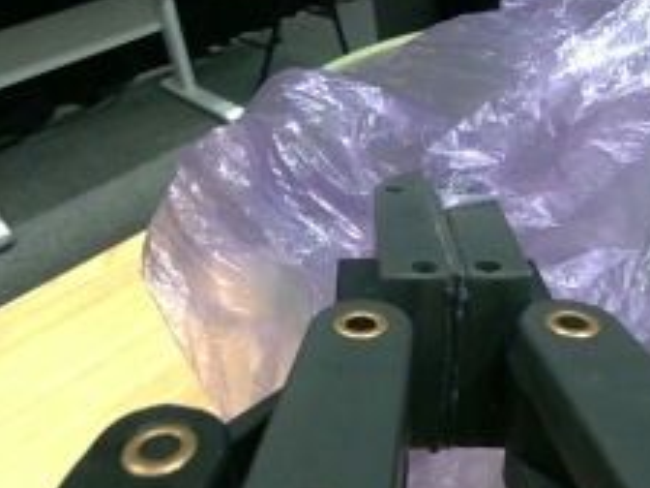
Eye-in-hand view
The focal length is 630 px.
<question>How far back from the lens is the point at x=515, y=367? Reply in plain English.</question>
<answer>The camera sees the point at x=515, y=367 at a depth of 0.08 metres.</answer>
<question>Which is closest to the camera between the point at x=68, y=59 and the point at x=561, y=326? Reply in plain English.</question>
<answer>In the comparison between the point at x=68, y=59 and the point at x=561, y=326, the closer to the camera is the point at x=561, y=326.</answer>
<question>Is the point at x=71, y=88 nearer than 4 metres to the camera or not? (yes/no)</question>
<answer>yes</answer>
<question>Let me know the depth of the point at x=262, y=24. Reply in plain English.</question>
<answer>Measured from the camera, the point at x=262, y=24 is 2.38 metres away.</answer>
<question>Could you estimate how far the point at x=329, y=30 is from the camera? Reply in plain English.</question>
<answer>From the lens, the point at x=329, y=30 is about 2.46 metres away.</answer>
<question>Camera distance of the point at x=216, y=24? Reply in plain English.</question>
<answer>Seen from the camera, the point at x=216, y=24 lies at a depth of 2.27 metres.</answer>
